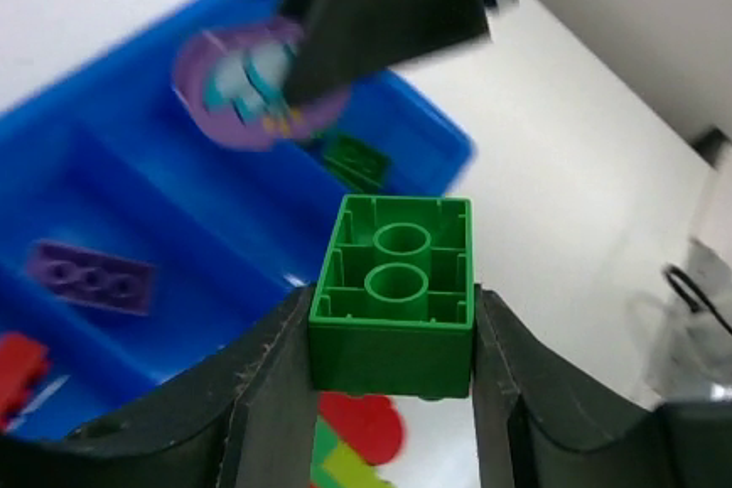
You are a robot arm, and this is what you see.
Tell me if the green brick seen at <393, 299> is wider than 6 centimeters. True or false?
False.

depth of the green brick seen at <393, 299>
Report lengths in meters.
Approx. 0.127 meters.

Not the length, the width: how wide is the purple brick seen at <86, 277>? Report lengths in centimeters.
Approx. 2.9 centimeters.

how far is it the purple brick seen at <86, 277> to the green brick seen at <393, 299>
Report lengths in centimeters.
Approx. 28.8 centimeters.

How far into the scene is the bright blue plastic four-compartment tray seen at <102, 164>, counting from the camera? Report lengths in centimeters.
Approx. 37.1 centimeters.

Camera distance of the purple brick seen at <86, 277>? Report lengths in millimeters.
Approx. 354 millimeters.

